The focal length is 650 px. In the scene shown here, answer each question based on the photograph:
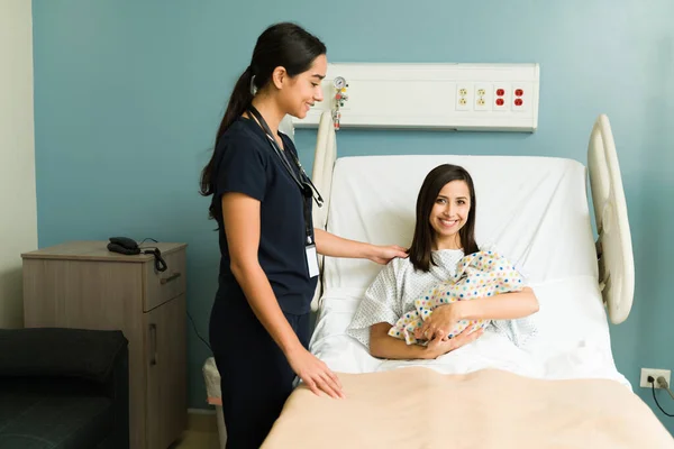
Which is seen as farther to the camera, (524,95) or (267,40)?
(524,95)

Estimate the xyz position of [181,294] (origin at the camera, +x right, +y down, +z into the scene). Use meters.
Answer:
(-0.64, 0.29, 2.70)

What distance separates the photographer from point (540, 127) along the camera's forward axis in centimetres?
260

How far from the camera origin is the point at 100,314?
7.91 feet

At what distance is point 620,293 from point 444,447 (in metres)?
0.94

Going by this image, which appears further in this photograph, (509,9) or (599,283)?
(509,9)

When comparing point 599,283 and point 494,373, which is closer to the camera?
point 494,373

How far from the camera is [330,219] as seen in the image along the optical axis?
2.28 m

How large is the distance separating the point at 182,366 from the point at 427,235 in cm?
129

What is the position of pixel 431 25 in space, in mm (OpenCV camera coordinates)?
(383, -805, 2633)

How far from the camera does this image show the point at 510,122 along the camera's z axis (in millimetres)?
2572

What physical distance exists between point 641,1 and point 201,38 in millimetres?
1767

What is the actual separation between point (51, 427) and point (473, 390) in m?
1.20

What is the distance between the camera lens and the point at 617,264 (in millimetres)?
1926

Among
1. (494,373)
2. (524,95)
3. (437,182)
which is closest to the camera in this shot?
(494,373)

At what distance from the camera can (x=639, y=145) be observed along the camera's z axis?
2.55 meters

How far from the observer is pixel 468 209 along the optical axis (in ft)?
6.78

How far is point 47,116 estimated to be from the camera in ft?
9.49

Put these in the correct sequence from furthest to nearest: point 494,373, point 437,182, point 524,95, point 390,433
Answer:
point 524,95
point 437,182
point 494,373
point 390,433

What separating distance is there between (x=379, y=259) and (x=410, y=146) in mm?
790

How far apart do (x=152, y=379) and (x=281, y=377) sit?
107 centimetres

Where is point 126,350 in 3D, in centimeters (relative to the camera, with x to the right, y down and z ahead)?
(-72, 43, 222)

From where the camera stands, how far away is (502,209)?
2.22m
